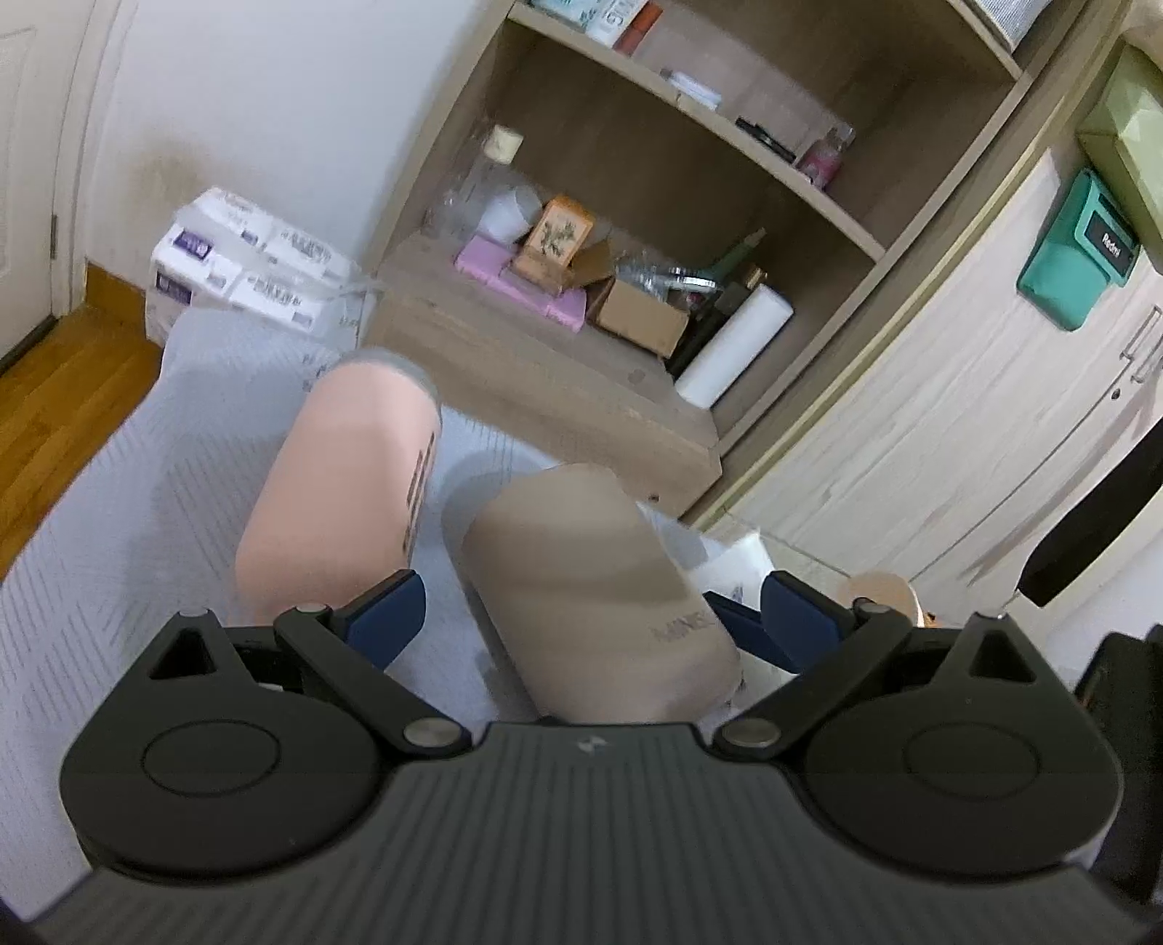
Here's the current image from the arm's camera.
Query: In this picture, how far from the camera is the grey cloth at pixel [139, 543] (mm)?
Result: Around 149 mm.
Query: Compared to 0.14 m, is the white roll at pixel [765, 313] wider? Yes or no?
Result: No
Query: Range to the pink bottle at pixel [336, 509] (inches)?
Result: About 6.1 in.
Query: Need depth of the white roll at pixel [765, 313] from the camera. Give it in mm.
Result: The depth is 618 mm.
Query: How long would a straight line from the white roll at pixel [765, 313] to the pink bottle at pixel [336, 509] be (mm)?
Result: Estimated: 577 mm.
